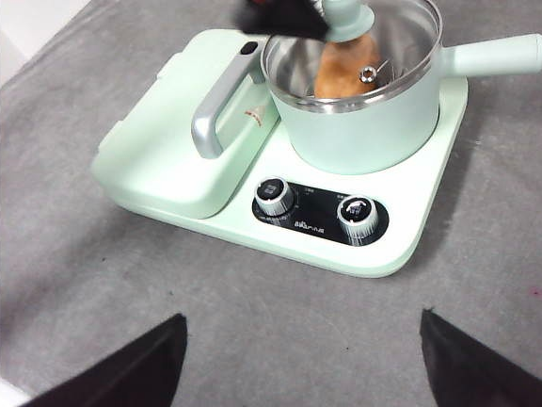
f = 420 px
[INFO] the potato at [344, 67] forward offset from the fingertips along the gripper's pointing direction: 282 millimeters
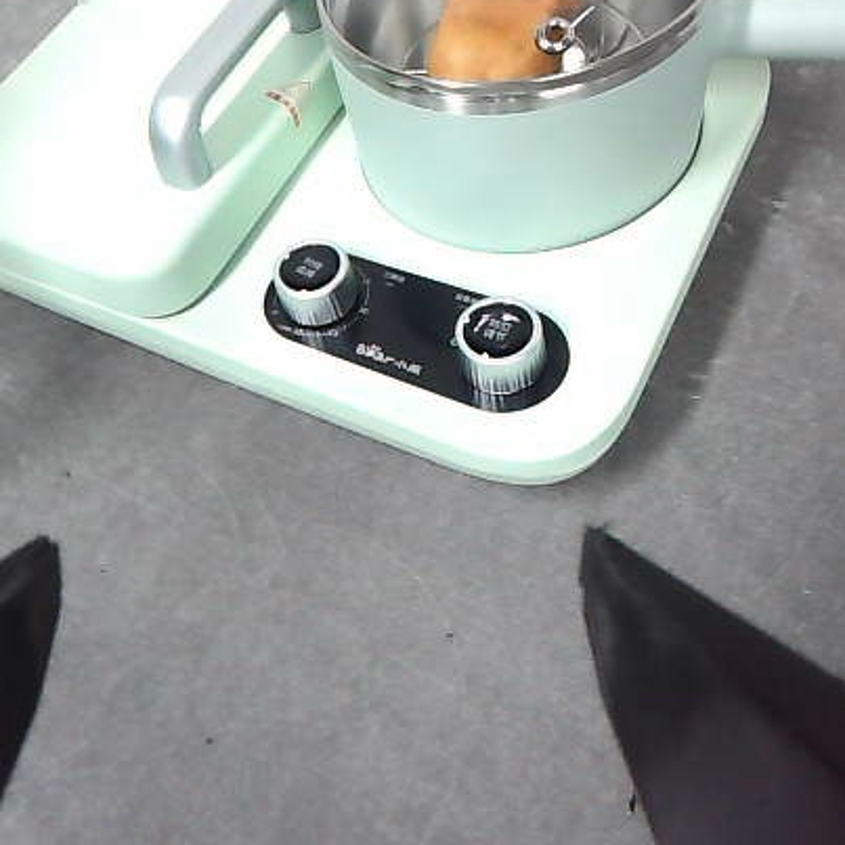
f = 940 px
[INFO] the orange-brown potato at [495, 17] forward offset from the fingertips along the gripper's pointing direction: 280 millimeters
